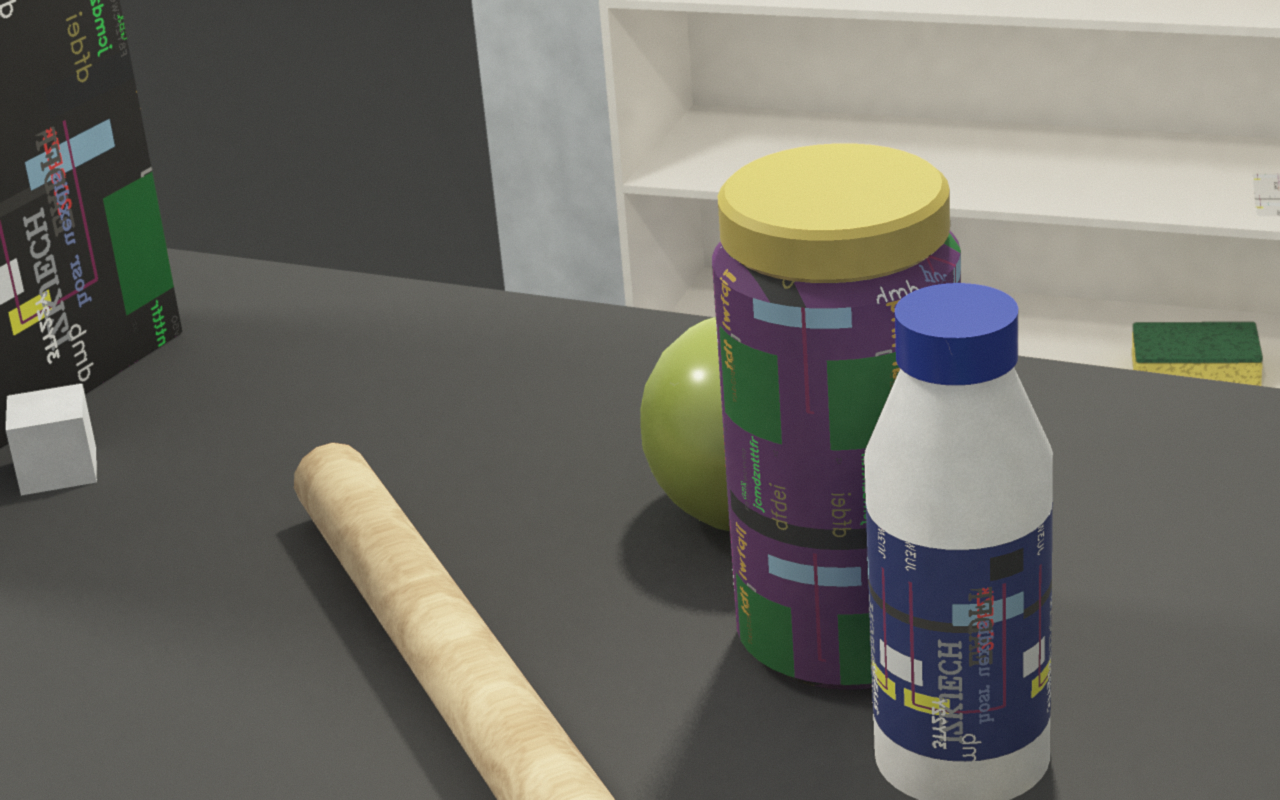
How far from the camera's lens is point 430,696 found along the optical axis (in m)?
0.658

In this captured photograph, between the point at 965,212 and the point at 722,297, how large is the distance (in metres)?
1.350

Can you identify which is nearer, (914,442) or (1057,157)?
(914,442)

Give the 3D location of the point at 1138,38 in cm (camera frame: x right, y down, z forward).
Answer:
(43.3, -31.4, 202.1)

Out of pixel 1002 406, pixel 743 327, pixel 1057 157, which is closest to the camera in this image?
pixel 1002 406

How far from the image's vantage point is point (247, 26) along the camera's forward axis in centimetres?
358.4

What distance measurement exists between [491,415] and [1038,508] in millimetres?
288

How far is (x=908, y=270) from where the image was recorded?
0.605 meters

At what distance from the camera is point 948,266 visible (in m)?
0.613

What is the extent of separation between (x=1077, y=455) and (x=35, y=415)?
0.352m

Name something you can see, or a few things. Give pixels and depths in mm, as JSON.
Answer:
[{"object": "bottle", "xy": [960, 555], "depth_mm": 576}, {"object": "block", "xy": [51, 439], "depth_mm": 792}]

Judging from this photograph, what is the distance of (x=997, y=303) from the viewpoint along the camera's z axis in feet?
1.873

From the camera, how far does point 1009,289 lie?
2178mm

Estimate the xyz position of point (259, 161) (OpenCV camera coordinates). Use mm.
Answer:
(-505, -316, 3089)

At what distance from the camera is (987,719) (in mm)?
599

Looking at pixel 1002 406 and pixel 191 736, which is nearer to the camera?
pixel 1002 406

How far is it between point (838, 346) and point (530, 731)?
130mm

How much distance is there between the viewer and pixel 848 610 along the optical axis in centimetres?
64.3
